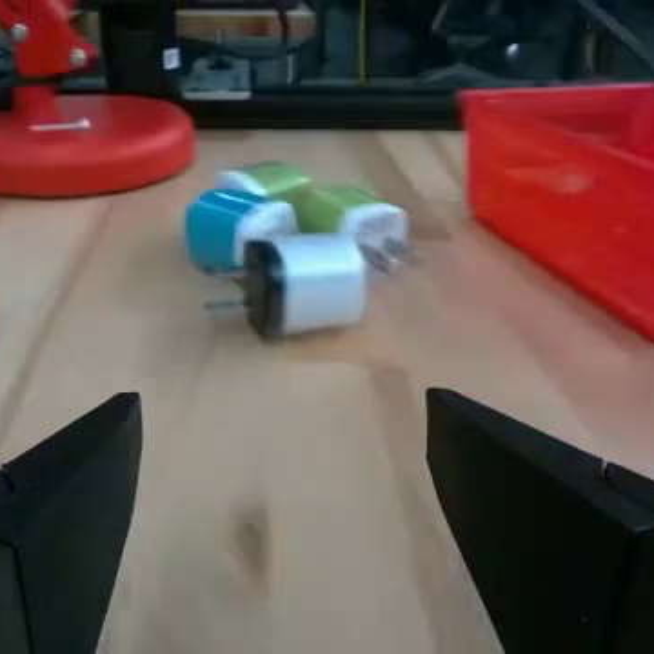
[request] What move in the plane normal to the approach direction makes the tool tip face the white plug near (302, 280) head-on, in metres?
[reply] To aim the arm at the white plug near (302, 280), jog it 0.009 meters to the right and 0.002 meters up.
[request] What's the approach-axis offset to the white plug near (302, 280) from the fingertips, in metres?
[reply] Only counting the approach direction, the white plug near (302, 280) is forward of the fingertip plane by 0.085 meters.
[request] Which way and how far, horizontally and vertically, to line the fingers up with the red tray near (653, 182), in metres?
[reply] The in-plane displacement between the gripper axis and the red tray near (653, 182) amounts to 0.117 meters to the right and 0.032 meters up.
